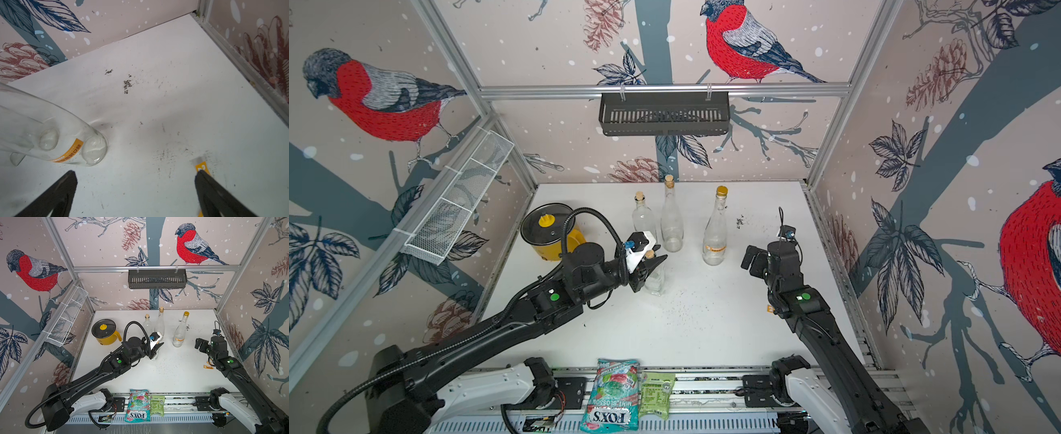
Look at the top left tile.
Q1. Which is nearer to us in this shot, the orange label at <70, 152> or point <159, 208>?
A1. the orange label at <70, 152>

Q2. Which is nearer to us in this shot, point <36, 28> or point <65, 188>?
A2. point <65, 188>

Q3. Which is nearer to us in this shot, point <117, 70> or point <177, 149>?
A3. point <177, 149>

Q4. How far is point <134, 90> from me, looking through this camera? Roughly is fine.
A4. roughly 350 mm

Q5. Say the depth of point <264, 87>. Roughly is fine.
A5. roughly 334 mm

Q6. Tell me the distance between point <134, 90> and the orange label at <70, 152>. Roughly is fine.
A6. roughly 222 mm

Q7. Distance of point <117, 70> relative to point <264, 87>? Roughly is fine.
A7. roughly 404 mm

